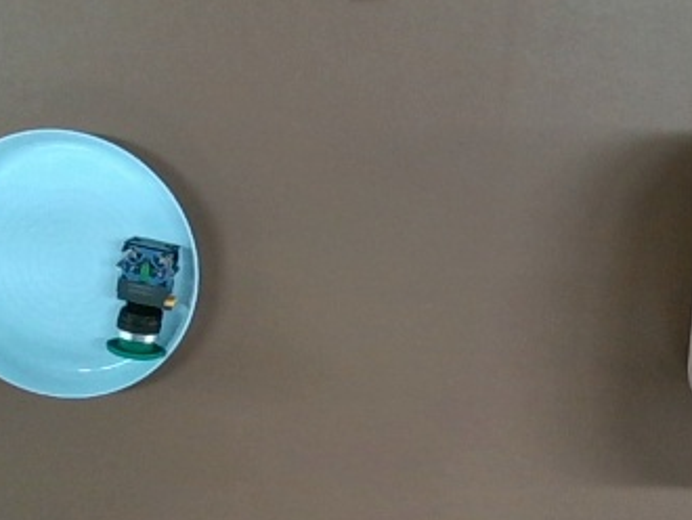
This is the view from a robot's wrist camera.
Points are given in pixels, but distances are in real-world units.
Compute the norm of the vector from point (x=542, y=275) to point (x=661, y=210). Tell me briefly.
approx 0.090 metres
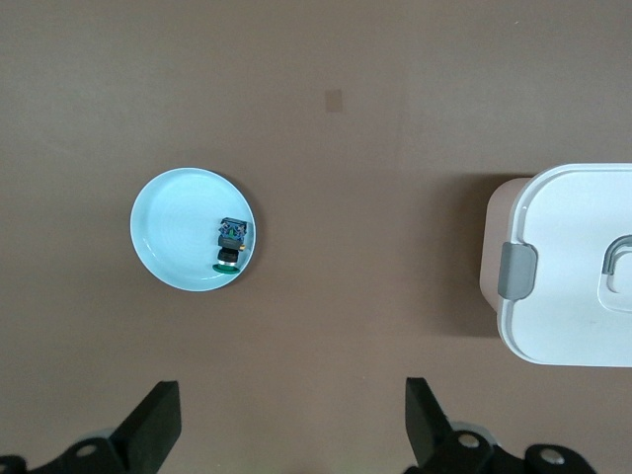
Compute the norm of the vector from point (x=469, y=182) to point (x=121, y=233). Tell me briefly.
approx 0.525 metres
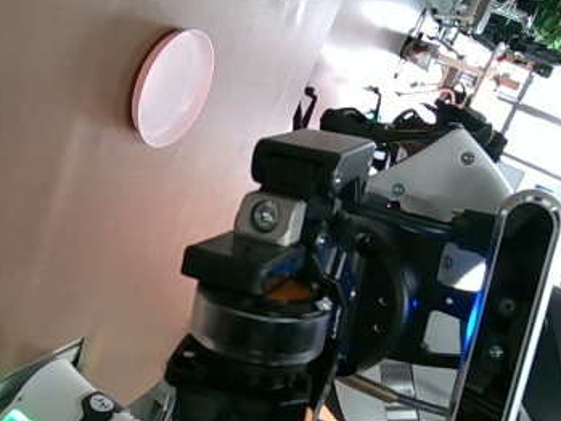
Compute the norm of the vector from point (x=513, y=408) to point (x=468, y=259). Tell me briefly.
approx 0.071 metres
